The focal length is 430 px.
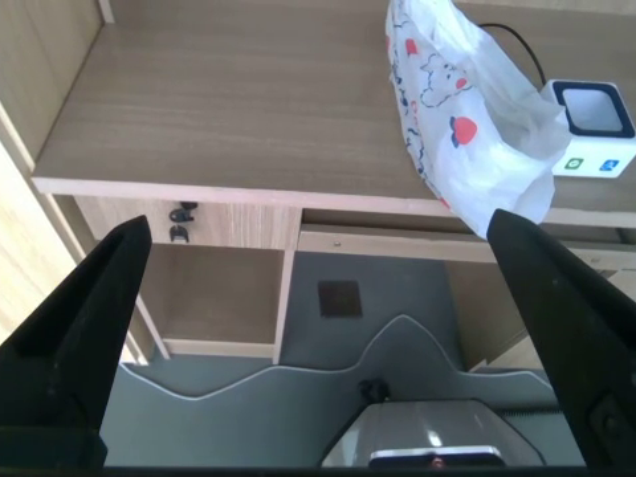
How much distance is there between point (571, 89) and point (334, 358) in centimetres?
80.4

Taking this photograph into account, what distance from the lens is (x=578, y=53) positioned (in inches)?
30.96

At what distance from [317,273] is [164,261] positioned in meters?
0.477

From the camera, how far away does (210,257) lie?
113.3 centimetres

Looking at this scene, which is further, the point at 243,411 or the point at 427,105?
the point at 243,411

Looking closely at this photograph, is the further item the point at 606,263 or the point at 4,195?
the point at 606,263

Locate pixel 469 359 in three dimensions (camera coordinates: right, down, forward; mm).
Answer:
(390, 315, 1174)

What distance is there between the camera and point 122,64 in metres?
0.611

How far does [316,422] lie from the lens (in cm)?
106.2

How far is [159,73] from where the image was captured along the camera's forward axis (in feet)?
1.999

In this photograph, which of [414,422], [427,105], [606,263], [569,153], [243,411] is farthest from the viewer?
[243,411]

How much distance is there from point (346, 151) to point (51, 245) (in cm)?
43.4

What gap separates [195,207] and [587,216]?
483 millimetres

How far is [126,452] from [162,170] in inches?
31.05

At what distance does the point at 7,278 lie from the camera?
673mm

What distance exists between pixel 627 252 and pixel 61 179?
2.540ft

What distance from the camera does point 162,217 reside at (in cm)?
54.7

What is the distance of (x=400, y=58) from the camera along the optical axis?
0.522 metres

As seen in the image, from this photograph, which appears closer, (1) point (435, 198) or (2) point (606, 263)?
(1) point (435, 198)

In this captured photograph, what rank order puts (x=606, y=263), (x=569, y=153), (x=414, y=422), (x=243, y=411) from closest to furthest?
1. (x=569, y=153)
2. (x=606, y=263)
3. (x=414, y=422)
4. (x=243, y=411)

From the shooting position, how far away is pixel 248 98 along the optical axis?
1.968 feet

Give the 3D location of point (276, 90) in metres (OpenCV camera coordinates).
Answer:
(-0.060, -0.209, 0.620)

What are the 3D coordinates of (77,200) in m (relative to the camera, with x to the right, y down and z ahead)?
(-0.303, -0.048, 0.526)
